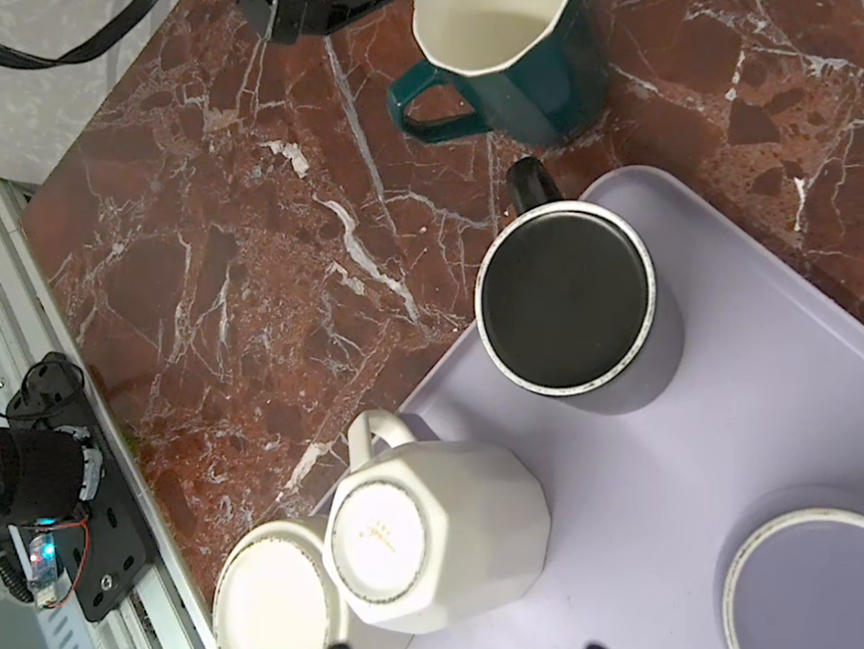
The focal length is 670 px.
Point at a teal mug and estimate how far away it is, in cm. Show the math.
Pixel: (517, 100)
Edge pixels: (413, 20), (591, 27)
Size in the image = sqrt((591 - 413)**2 + (27 - 20)**2) = 178 px
Real size ~ 8.9 cm
Distance = focal length * real size / size in the image = 670 * 8.9 / 178 = 33.5 cm
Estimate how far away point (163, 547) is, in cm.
46.9
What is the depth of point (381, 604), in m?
0.274
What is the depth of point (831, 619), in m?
0.231
